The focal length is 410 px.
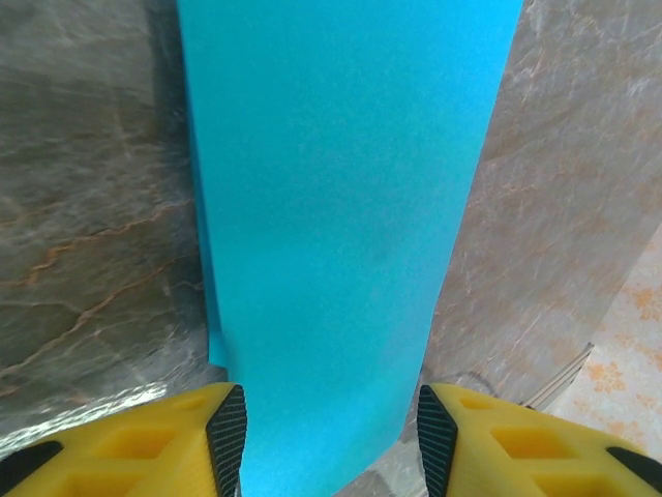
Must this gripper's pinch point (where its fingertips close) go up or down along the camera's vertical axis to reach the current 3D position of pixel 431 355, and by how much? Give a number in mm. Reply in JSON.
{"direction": "down", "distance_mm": 22}

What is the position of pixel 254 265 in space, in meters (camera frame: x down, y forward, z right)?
(0.004, 0.099, -0.017)

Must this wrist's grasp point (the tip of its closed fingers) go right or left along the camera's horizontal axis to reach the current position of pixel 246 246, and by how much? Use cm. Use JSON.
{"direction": "left", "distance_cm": 2.0}

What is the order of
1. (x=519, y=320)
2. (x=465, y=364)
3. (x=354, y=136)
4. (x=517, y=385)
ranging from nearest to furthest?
(x=354, y=136) < (x=465, y=364) < (x=519, y=320) < (x=517, y=385)

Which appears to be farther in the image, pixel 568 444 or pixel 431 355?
pixel 431 355

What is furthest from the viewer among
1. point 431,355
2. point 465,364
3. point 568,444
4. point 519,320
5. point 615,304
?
point 615,304

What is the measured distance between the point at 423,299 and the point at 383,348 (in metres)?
0.025

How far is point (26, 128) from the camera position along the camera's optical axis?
6.3 centimetres

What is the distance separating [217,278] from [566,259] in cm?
28.8

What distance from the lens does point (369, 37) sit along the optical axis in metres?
0.091

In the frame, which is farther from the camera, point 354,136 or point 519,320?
point 519,320

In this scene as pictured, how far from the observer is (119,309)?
0.088 m

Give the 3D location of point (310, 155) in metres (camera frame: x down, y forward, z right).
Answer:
(-0.022, 0.095, -0.004)

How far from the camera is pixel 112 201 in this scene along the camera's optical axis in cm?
7.7

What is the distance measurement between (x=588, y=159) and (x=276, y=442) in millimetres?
224

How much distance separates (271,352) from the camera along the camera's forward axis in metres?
0.115

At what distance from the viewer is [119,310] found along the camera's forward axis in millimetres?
88

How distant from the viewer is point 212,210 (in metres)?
0.086

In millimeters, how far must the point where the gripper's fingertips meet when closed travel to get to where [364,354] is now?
57

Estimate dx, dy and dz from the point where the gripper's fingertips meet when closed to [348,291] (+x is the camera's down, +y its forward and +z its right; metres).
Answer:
(-0.022, 0.032, 0.006)

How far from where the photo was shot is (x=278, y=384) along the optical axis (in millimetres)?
124

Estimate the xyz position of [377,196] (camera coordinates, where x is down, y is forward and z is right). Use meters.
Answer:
(-0.015, 0.116, 0.014)

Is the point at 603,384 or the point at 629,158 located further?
the point at 603,384

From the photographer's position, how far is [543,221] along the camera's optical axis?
23.0 centimetres

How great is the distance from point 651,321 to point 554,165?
0.542 m

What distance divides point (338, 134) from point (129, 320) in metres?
0.064

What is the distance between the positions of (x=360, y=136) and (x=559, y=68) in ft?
0.368
